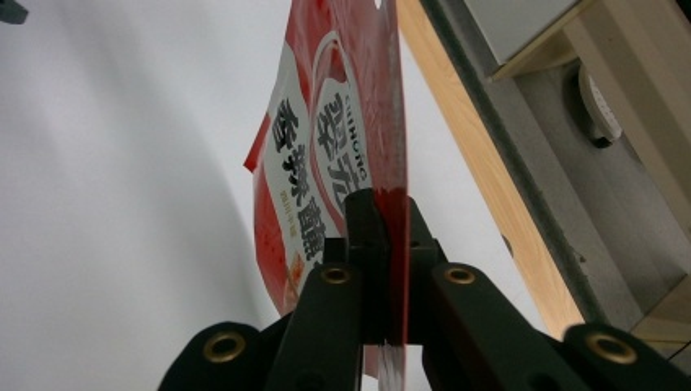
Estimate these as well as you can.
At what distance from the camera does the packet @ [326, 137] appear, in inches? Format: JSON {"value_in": 5.7}
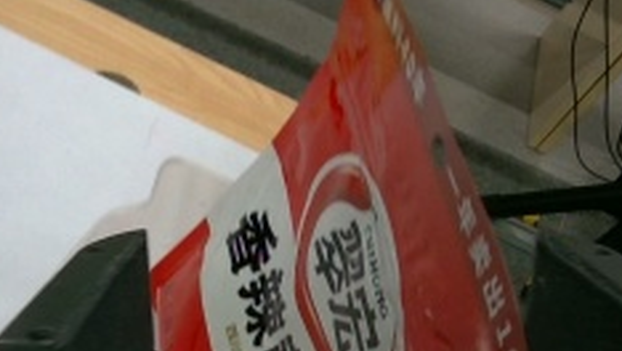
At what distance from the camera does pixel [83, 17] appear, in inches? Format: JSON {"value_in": 18.6}
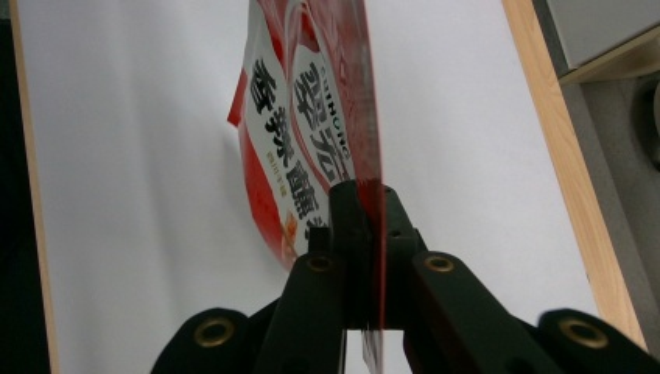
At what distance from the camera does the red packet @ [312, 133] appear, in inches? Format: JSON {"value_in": 5.4}
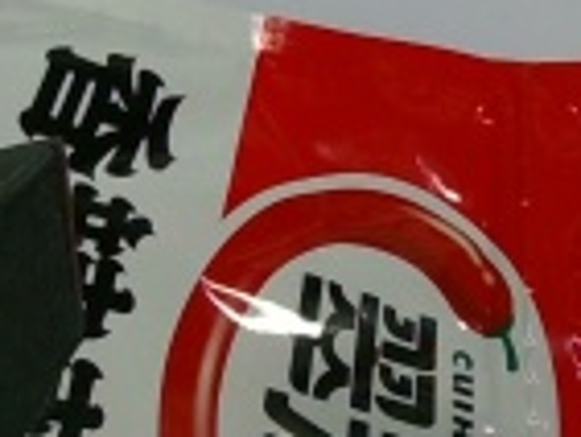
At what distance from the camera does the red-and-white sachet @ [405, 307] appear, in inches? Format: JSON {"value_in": 6.1}
